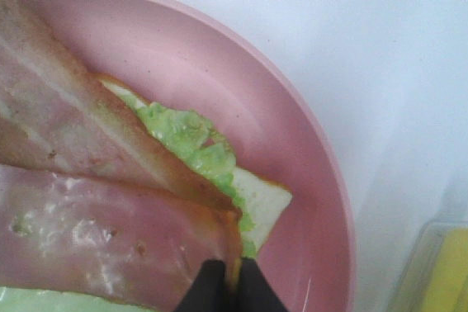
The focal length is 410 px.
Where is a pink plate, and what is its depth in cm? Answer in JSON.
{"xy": [184, 61], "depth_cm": 17.6}
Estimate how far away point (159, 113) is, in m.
0.156
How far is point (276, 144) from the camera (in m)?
0.183
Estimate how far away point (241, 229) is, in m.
0.164
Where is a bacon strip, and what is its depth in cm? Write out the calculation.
Location: (46, 230)
Endpoints: (88, 293), (106, 182)
Size in pixels = sqrt((106 - 88)^2 + (293 - 182)^2) = 112 px
Actual size: about 3.8 cm
Distance from the camera = focal length * actual size / size in pixels = 410 * 3.8 / 112 = 13.9 cm
